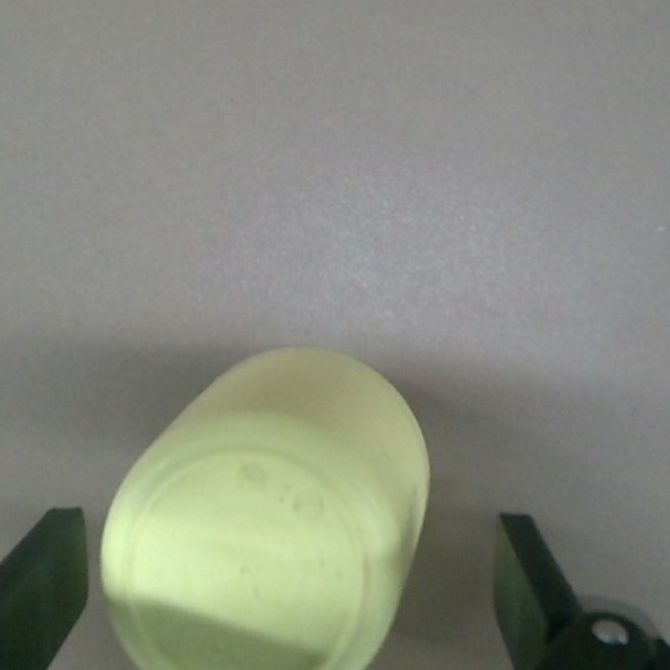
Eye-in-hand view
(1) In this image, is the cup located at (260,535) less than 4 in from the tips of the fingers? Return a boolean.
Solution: true
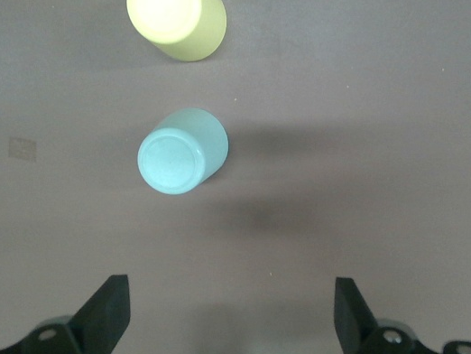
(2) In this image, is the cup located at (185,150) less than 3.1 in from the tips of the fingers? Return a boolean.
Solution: false
